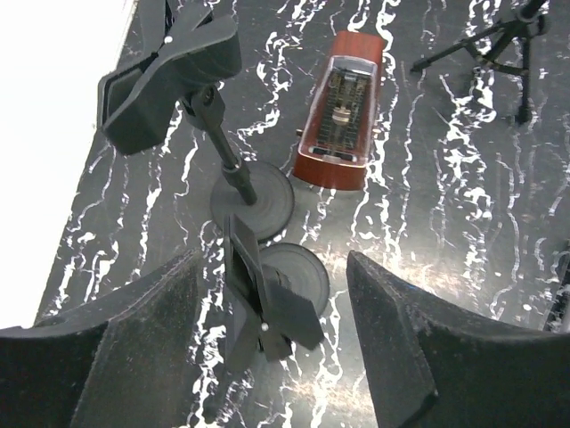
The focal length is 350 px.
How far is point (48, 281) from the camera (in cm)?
45.6
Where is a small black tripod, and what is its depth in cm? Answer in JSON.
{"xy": [529, 22], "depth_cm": 37.6}
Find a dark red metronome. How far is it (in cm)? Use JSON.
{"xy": [335, 144], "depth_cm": 37.6}
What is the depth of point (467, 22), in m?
0.490
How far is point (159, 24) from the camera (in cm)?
15.9
